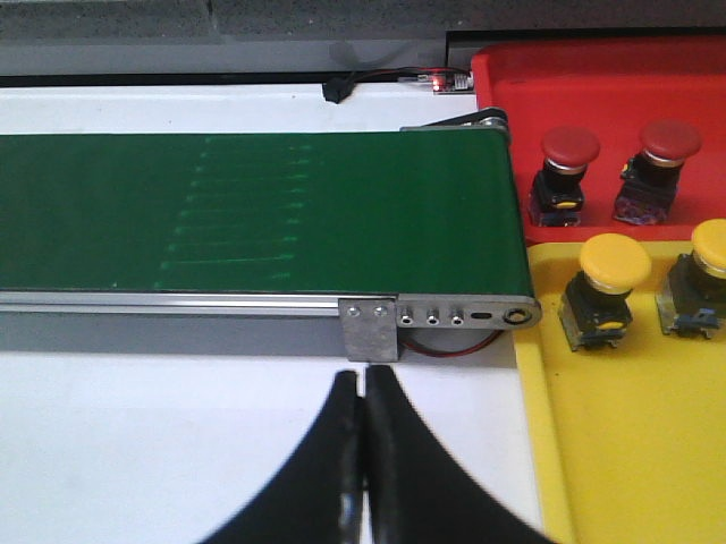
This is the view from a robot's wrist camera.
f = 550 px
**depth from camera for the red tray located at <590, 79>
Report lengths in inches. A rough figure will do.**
The depth of the red tray located at <590, 79> is 21 inches.

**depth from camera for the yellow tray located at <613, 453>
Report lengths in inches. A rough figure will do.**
The depth of the yellow tray located at <613, 453> is 12 inches.

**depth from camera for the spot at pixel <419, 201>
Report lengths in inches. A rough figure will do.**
The depth of the spot at pixel <419, 201> is 14 inches.

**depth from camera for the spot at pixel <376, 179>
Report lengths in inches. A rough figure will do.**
The depth of the spot at pixel <376, 179> is 15 inches.

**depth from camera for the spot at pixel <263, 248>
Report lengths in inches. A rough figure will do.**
The depth of the spot at pixel <263, 248> is 14 inches.

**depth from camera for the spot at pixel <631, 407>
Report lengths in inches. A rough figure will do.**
The depth of the spot at pixel <631, 407> is 13 inches.

